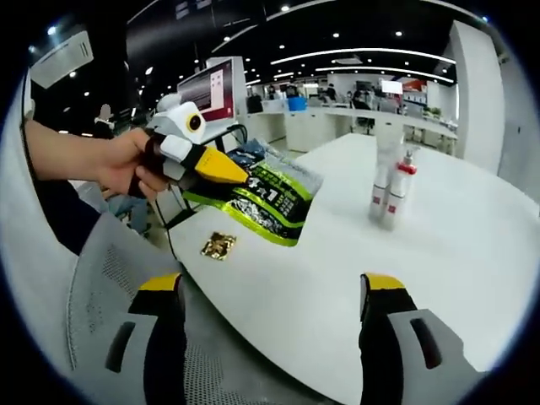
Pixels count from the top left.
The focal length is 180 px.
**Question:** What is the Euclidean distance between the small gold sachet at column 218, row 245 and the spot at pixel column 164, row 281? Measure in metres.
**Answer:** Approximately 0.265 m

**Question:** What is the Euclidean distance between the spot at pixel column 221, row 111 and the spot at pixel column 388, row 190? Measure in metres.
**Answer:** Approximately 0.551 m

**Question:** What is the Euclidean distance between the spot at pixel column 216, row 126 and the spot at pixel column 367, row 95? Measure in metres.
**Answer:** Approximately 5.111 m

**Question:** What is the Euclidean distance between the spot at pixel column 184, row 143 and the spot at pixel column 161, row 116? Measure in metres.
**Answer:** Approximately 0.080 m

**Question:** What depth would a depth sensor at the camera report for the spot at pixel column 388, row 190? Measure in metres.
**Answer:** Approximately 0.286 m

